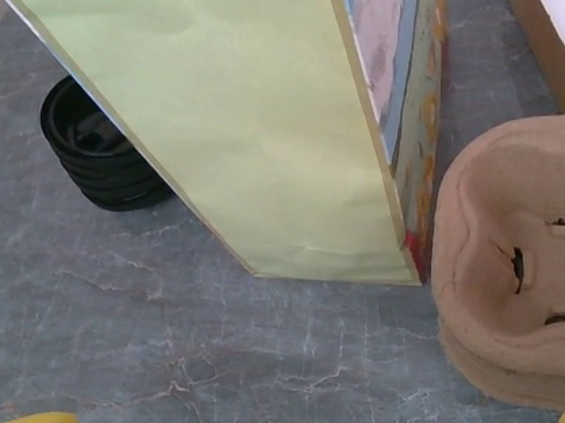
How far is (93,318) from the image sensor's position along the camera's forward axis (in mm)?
373

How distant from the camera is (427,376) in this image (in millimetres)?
277

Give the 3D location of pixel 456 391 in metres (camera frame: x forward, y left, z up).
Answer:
(0.268, -0.091, -0.094)

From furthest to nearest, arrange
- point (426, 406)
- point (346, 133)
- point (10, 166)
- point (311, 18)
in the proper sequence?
point (10, 166)
point (426, 406)
point (346, 133)
point (311, 18)

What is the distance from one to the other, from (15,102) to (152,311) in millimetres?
313

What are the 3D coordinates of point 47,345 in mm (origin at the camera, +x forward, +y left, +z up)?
(375, 164, -94)

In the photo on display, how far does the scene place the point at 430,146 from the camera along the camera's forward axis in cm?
33.2

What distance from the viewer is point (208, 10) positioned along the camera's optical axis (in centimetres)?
16.6

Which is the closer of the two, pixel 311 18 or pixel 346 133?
pixel 311 18

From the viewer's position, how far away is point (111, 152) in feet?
1.250

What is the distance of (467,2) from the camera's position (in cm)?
41.3

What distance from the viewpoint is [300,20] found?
159 mm

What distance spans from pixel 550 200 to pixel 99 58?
190 millimetres

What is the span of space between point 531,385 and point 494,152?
0.309 feet

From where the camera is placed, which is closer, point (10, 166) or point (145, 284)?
point (145, 284)

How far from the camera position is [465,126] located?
35.2 cm

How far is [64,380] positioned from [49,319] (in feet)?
0.170

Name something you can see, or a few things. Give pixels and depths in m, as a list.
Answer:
- bag (216, 80): 0.193 m
